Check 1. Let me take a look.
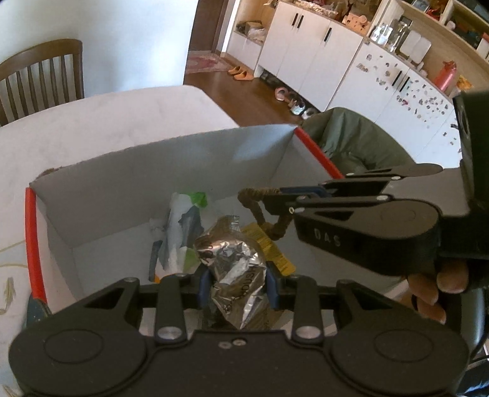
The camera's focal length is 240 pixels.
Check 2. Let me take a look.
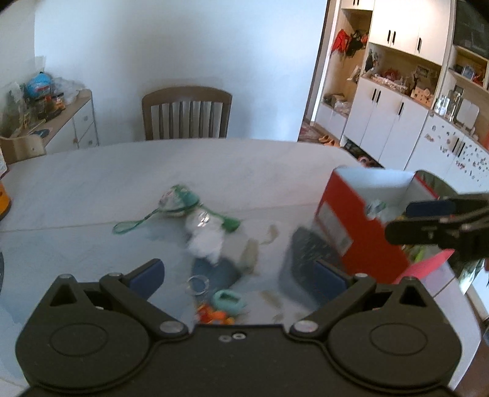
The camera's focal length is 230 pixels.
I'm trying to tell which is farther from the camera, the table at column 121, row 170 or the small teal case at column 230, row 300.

The table

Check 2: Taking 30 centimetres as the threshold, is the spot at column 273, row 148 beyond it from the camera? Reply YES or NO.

YES

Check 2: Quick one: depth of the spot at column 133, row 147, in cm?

Approx. 53.6 centimetres

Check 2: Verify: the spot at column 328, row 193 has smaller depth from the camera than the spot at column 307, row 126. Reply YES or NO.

YES

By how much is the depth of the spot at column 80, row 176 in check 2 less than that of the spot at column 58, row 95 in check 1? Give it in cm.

26.3 centimetres

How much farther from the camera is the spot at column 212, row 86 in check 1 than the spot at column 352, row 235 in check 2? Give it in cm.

167.9 centimetres

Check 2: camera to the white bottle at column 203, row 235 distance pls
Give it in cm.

Approx. 32.6 centimetres

